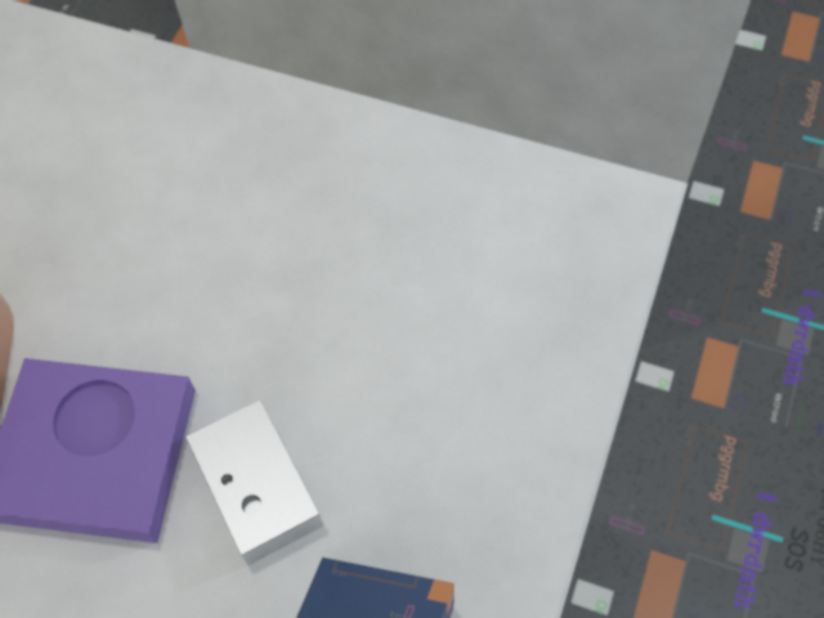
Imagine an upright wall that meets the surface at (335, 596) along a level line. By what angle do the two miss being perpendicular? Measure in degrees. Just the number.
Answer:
36
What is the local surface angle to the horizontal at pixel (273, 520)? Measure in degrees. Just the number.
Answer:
0
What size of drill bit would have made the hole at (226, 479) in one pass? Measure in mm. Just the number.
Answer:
7
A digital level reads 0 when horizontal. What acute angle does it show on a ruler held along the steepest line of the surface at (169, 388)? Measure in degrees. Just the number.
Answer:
0
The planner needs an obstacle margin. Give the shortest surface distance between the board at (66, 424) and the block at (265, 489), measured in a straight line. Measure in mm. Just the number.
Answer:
7
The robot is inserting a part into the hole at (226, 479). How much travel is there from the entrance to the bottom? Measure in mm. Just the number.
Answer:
9
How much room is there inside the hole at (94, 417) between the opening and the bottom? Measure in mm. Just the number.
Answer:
5
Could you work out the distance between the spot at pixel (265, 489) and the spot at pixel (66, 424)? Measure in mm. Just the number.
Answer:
110
